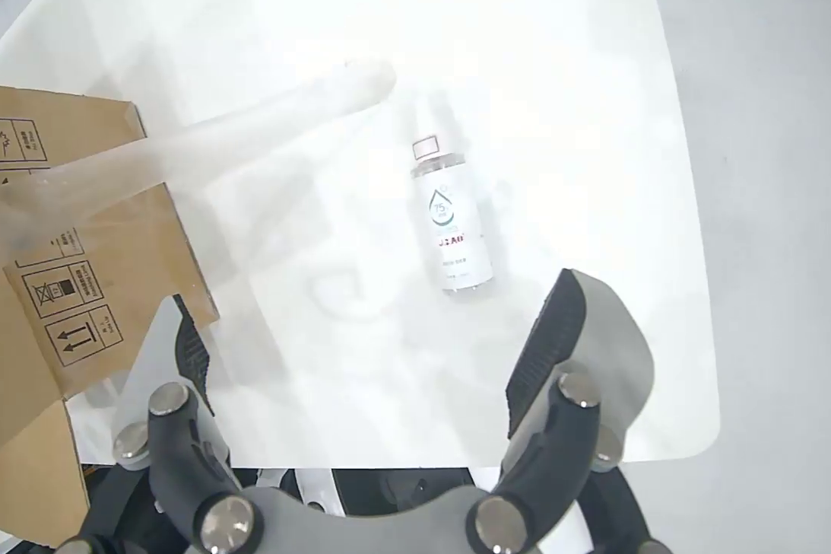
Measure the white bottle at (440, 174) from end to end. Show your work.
Physical span ≈ 13.5 cm
Endpoints: (421, 102), (471, 288)
Span in the image = sqrt((471 - 421)^2 + (288 - 102)^2) = 193 px
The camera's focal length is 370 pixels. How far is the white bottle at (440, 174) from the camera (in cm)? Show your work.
Distance from the camera = focal length * physical span / span in the image = 370 * 13.5 / 193 = 25.9 cm
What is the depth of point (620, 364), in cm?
8.0
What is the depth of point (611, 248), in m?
0.26
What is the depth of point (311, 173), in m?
0.32
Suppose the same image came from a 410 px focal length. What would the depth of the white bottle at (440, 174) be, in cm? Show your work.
Distance from the camera = focal length * physical span / span in the image = 410 * 13.5 / 193 = 28.7 cm
